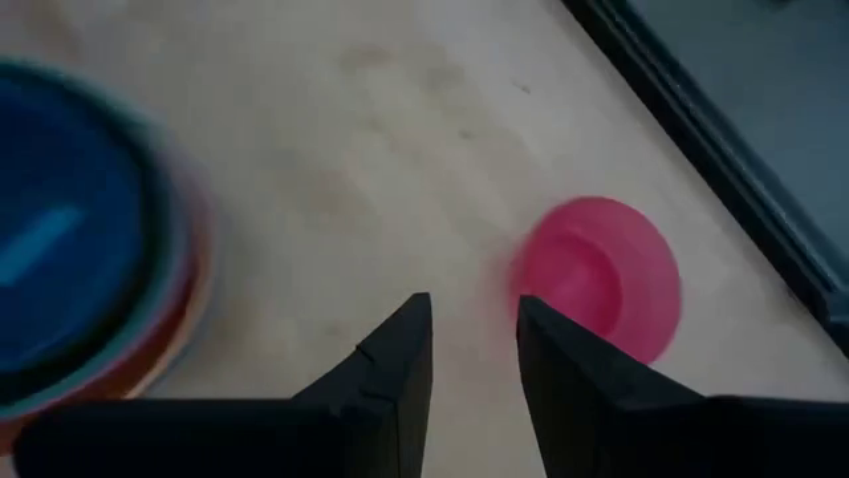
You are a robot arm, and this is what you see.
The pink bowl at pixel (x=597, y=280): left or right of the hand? Right
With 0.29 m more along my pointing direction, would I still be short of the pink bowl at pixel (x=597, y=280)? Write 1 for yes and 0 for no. 0
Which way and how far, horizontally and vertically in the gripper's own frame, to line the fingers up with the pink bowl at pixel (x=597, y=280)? 0.122 m right and 0.091 m down
